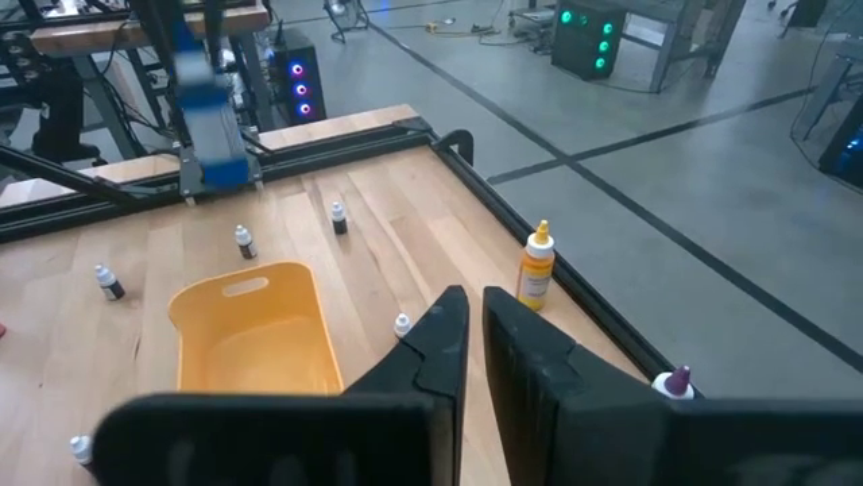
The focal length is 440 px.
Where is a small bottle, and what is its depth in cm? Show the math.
Position in the image: (105, 278)
Endpoints: (97, 266), (119, 299)
Size in the image = √((119 − 97)² + (299 − 266)²) = 40 px
Physical size ≈ 4.7 cm
Depth = focal length × physical size ÷ size in the image = 440 × 4.7 ÷ 40 = 51.7 cm
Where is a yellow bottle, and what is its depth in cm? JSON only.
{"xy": [537, 258], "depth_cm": 46.7}
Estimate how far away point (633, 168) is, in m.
2.32
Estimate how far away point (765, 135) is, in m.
2.56
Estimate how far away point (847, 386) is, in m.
1.30
